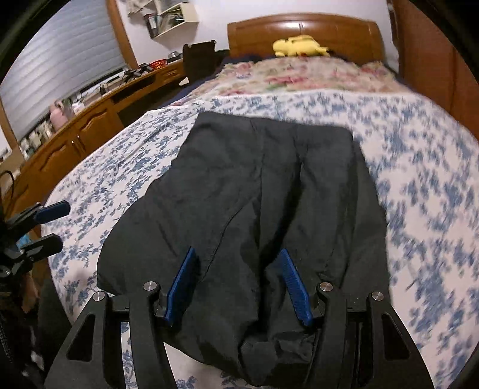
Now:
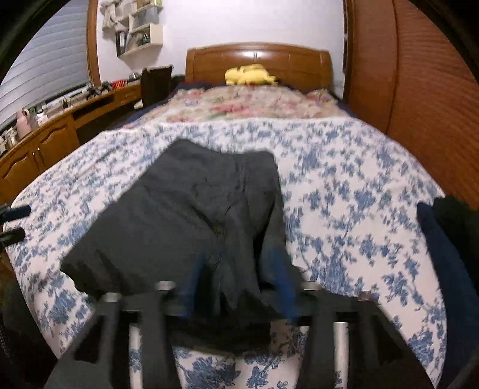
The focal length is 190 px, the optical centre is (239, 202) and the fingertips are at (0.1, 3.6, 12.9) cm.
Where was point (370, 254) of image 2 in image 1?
[461, 263]
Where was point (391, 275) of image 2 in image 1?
[473, 288]
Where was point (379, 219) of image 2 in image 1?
[466, 221]
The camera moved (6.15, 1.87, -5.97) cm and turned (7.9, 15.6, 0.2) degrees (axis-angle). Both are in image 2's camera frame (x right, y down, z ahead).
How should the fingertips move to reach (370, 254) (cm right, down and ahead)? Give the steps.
In image 1: (461, 263)
Lens distortion: too large to triangulate
Depth by eye ≈ 20.1 cm
Right of the camera ≈ 17.6 cm
Down from the camera ≈ 6.9 cm
From the fingertips = (right, down, depth) − fingertips = (17.6, 6.9, 20.1) − (0.1, 3.6, 12.9) = (17.5, 3.3, 7.2) cm
Between the fingers? no
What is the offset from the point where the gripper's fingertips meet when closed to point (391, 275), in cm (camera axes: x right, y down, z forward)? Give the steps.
In image 1: (473, 288)
Lens distortion: too large to triangulate
Depth by eye ≈ 16.5 cm
Right of the camera ≈ 19.0 cm
Down from the camera ≈ 9.0 cm
From the fingertips = (right, down, depth) − fingertips = (19.0, 9.0, 16.5) − (0.1, 3.6, 12.9) = (18.9, 5.4, 3.6) cm
Between the fingers? no
